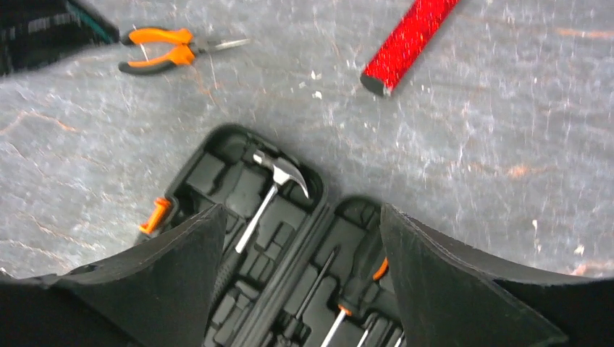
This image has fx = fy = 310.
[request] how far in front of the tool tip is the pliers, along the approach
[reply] 26.9cm
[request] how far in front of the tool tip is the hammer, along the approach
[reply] 12.5cm
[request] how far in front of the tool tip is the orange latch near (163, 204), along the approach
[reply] 9.4cm
